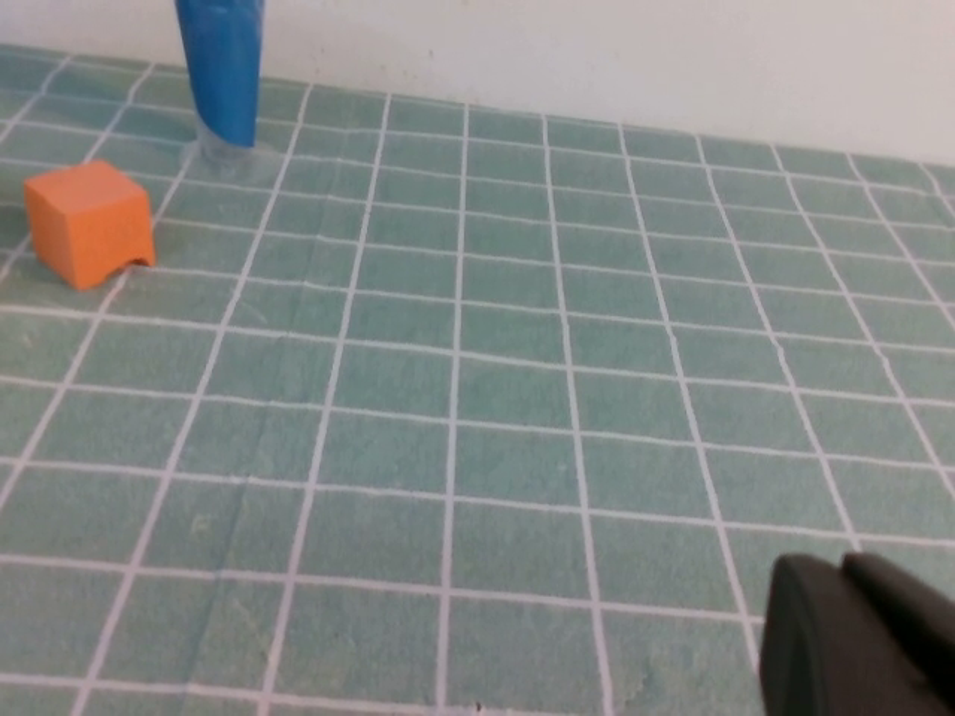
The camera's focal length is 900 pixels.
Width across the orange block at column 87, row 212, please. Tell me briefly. For the orange block at column 87, row 212, the width is 4.9 centimetres.
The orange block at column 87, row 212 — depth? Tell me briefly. The depth of the orange block at column 87, row 212 is 36.5 centimetres.
